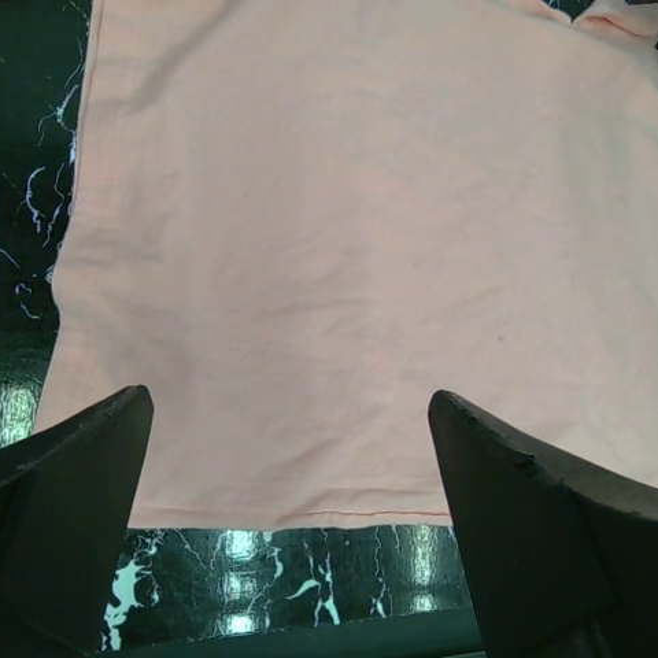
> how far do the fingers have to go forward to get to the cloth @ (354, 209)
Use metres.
0.234 metres
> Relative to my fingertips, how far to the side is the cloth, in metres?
Right by 0.042 metres
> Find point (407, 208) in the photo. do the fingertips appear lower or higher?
Lower
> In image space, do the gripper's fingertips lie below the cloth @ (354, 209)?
Yes
